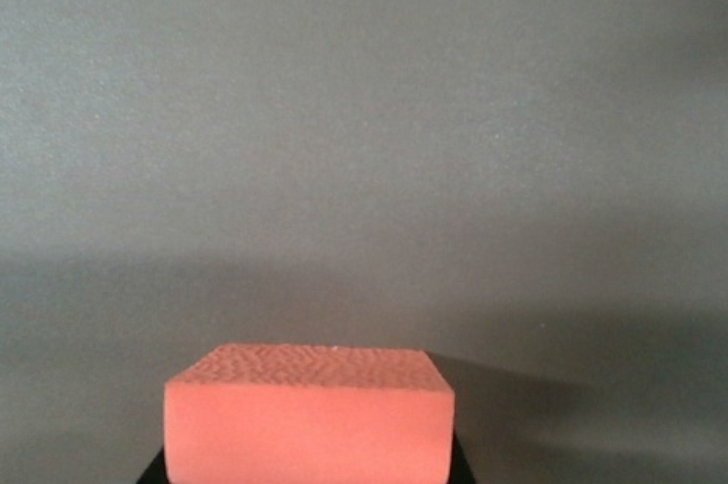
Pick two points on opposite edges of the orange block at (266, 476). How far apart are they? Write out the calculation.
Physical span ≈ 5.7 cm
Edges: (169, 476), (446, 476)
Apparent span = 446 - 169 = 277 px
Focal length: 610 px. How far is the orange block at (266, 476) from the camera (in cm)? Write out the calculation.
Distance = focal length * physical span / apparent span = 610 * 5.7 / 277 = 12.6 cm
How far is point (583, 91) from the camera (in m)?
0.173
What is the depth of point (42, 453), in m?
0.181
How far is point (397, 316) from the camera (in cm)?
17.7
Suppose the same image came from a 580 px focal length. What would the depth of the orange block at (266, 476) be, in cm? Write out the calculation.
Distance = focal length * physical span / apparent span = 580 * 5.7 / 277 = 11.9 cm
